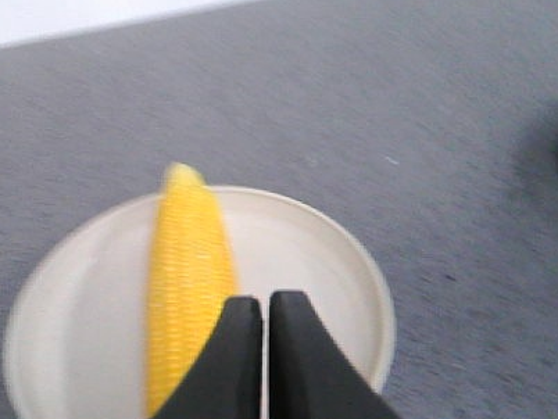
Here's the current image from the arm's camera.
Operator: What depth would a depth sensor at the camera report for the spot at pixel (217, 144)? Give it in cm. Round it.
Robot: It's about 50 cm away.
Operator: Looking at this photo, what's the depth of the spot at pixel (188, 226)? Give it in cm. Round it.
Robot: Around 38 cm.
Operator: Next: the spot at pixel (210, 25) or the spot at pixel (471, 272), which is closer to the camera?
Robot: The spot at pixel (471, 272) is in front.
